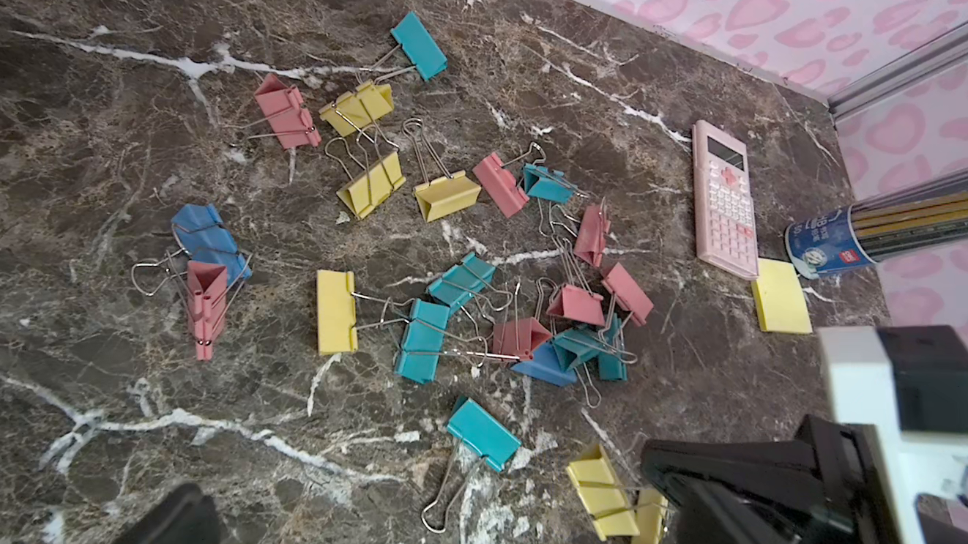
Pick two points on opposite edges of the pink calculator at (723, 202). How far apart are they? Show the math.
Physical size ≈ 16.5 cm
Edges: (719, 129), (728, 270)
Size in the image = √((728 - 719)² + (270 - 129)²) = 141 px
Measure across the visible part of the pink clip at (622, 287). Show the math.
Physical size ≈ 5.2 cm
Edges: (608, 270), (646, 316)
Size in the image = √((646 - 608)² + (316 - 270)²) = 60 px
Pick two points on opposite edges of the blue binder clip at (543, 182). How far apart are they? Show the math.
Physical size ≈ 5.0 cm
Edges: (523, 178), (576, 189)
Size in the image = √((576 - 523)² + (189 - 178)²) = 54 px
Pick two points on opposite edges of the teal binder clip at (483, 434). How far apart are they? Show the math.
Physical size ≈ 5.2 cm
Edges: (454, 410), (510, 457)
Size in the image = √((510 - 454)² + (457 - 410)²) = 73 px
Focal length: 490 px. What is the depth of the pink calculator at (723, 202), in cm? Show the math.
Depth = focal length × physical size / size in the image = 490 × 16.5 / 141 = 57.3 cm
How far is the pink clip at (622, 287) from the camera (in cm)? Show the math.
Depth = focal length × physical size / size in the image = 490 × 5.2 / 60 = 42.5 cm
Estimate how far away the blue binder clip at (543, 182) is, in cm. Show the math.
Depth = focal length × physical size / size in the image = 490 × 5.0 / 54 = 45.4 cm
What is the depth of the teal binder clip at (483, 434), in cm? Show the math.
Depth = focal length × physical size / size in the image = 490 × 5.2 / 73 = 34.9 cm
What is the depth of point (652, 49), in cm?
60.3
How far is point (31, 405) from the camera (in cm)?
25.8
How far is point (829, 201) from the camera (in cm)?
67.7
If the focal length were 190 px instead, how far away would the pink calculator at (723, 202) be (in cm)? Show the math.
Depth = focal length × physical size / size in the image = 190 × 16.5 / 141 = 22.2 cm
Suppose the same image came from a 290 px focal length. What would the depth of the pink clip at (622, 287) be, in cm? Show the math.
Depth = focal length × physical size / size in the image = 290 × 5.2 / 60 = 25.1 cm
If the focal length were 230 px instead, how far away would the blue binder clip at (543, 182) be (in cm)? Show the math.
Depth = focal length × physical size / size in the image = 230 × 5.0 / 54 = 21.3 cm
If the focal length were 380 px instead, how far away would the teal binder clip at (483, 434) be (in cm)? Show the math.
Depth = focal length × physical size / size in the image = 380 × 5.2 / 73 = 27.1 cm
